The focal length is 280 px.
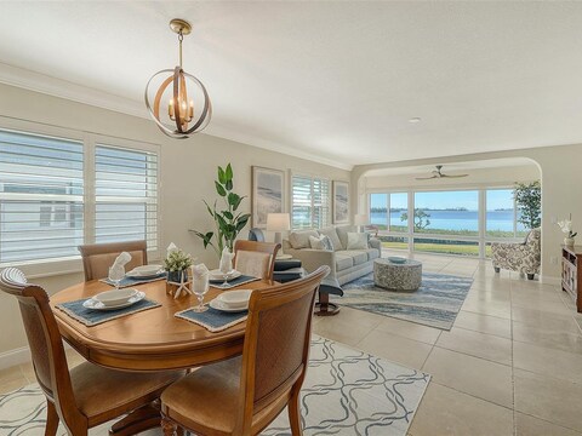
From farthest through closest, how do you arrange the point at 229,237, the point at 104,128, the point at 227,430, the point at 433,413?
the point at 229,237 > the point at 104,128 > the point at 433,413 > the point at 227,430

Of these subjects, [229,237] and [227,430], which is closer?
[227,430]

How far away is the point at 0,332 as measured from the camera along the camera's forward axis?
2438 millimetres

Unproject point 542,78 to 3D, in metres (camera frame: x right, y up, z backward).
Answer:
(2.22, 1.23, -2.35)

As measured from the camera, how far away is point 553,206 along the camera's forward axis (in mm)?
4684

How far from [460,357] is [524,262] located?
12.6ft

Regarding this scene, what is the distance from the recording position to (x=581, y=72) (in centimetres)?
222

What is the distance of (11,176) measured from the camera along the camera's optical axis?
2432 mm

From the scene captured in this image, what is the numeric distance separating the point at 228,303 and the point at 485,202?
801cm

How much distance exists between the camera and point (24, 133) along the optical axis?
2505 millimetres

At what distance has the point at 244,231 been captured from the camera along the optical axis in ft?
14.8

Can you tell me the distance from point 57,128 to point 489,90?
4.11m

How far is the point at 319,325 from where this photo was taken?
3.20 metres

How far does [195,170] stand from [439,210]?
22.5 feet

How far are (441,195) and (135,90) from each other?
25.4 ft

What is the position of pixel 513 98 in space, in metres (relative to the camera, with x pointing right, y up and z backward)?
(2.33, 1.25, -2.79)

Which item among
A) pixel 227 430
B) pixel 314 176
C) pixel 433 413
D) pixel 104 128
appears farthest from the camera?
pixel 314 176

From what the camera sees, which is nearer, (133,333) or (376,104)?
(133,333)

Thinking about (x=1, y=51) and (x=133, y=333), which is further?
(x=1, y=51)

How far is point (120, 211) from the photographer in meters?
3.10

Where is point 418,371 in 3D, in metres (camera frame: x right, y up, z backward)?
(1.07, -1.27, -2.26)

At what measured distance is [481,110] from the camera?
3150 mm

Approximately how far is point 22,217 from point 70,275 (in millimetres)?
666
